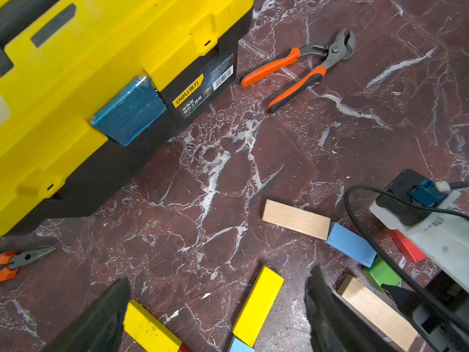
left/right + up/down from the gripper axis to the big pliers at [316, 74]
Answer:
right: 6.3 inches; up: 2.9 inches
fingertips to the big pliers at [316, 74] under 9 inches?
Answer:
no
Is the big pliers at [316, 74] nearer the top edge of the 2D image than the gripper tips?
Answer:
yes
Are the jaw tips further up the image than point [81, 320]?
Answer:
yes
